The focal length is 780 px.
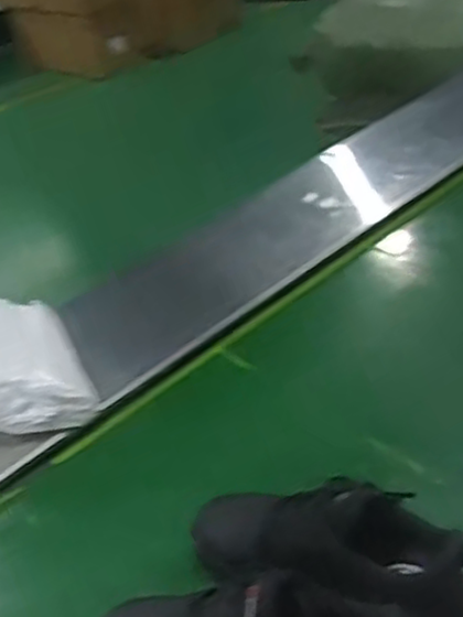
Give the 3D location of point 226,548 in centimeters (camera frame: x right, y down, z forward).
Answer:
(-0.4, 23.6, 76.2)

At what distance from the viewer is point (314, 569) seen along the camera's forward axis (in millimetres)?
663

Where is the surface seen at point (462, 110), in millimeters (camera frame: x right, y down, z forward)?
(423, -362, 1401)

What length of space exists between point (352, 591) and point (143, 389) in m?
0.510

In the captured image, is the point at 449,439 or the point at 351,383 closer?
the point at 449,439

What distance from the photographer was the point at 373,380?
0.941 m

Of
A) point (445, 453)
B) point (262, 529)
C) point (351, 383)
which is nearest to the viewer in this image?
point (262, 529)

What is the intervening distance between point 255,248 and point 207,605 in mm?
715

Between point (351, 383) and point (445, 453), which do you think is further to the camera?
point (351, 383)

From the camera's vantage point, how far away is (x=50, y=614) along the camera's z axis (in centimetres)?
80.8

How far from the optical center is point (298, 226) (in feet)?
4.036

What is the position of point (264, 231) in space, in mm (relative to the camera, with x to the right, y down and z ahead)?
(54, -124, 1271)

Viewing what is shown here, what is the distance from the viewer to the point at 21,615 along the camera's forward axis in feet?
2.673

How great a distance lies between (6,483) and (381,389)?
481 millimetres

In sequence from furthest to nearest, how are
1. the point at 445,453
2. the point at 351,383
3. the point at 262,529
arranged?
the point at 351,383 → the point at 445,453 → the point at 262,529

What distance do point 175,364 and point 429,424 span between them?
14.98 inches

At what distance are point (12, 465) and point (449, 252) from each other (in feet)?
2.224

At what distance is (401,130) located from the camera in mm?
1474

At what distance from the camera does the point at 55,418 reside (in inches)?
36.93

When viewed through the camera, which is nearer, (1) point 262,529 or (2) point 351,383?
(1) point 262,529

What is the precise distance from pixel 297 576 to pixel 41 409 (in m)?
0.426

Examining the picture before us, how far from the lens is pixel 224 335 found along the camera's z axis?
43.13 inches

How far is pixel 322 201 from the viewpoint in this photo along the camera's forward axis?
1.226 metres
